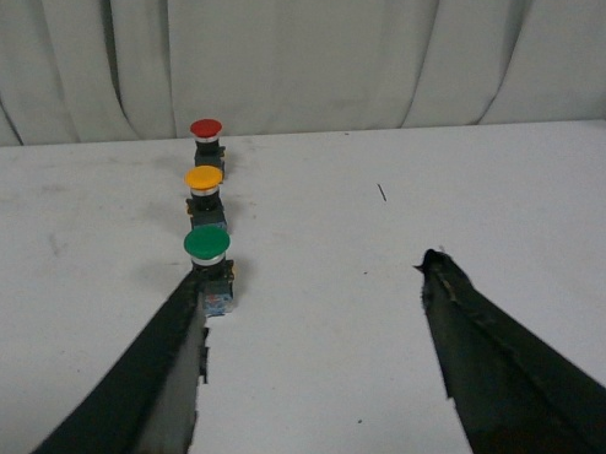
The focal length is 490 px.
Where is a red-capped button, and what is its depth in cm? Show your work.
Location: (205, 129)
Edges: (190, 128), (221, 128)
Size in the image = 221 - 190 = 31 px
Actual size ≈ 3.6 cm
Depth = focal length * actual size / size in the image = 490 * 3.6 / 31 = 56.9 cm
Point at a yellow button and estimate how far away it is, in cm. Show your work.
Location: (201, 178)
Edges: (184, 177), (221, 177)
Size in the image = 221 - 184 = 37 px
Actual size ≈ 3.7 cm
Depth = focal length * actual size / size in the image = 490 * 3.7 / 37 = 49.0 cm
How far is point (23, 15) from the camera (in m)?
0.590
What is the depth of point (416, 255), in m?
0.488
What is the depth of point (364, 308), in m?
0.431
